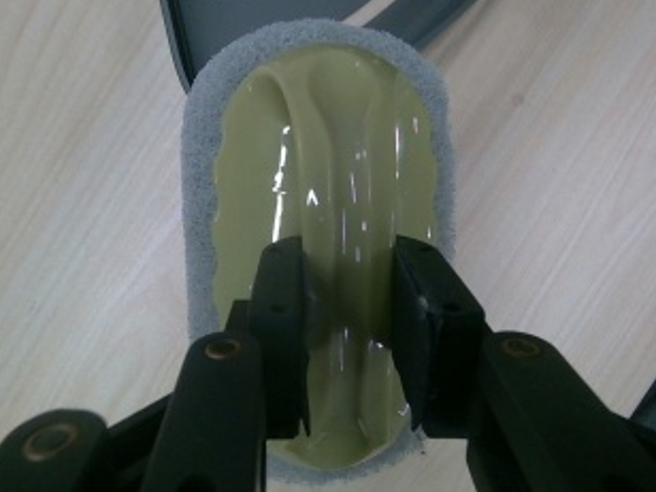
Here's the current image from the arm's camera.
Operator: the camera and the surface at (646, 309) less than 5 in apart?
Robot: no
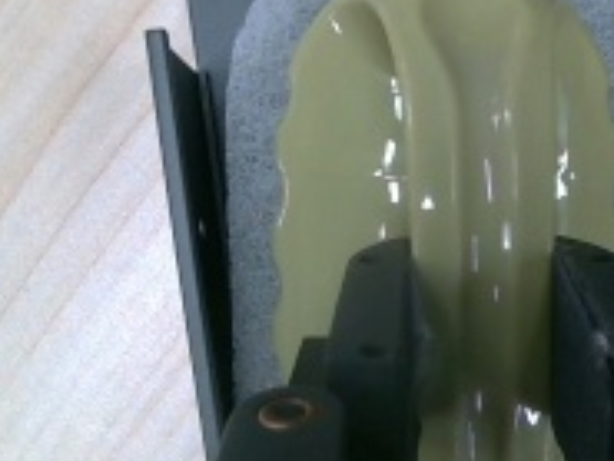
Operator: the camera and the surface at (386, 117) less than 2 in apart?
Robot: no
